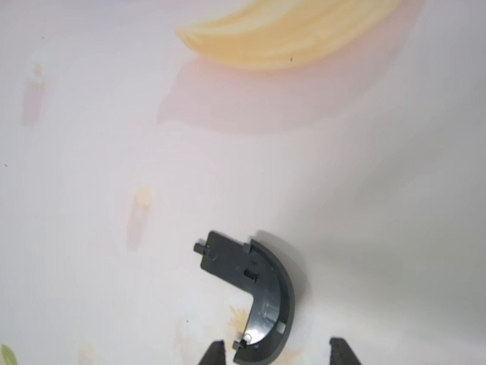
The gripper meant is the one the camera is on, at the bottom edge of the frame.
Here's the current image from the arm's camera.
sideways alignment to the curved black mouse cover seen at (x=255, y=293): 11 mm left
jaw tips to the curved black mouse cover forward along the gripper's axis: 41 mm
